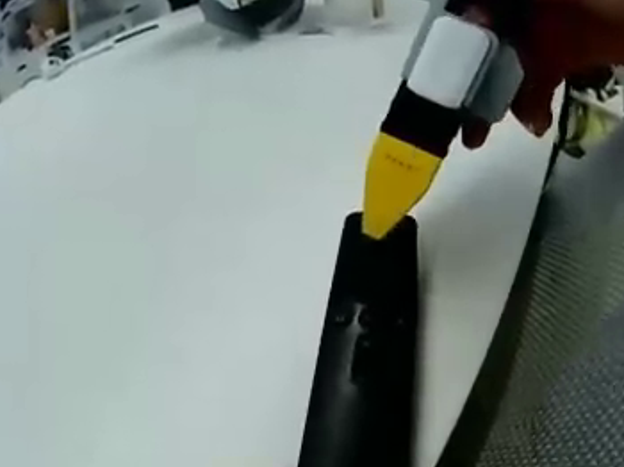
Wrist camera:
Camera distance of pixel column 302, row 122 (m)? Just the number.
0.309
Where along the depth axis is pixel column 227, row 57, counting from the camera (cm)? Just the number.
47.9
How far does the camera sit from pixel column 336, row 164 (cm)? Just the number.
25.8
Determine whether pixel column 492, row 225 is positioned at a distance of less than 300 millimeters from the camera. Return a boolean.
True
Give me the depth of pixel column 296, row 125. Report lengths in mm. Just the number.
306
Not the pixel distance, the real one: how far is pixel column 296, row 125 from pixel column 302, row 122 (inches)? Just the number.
0.3
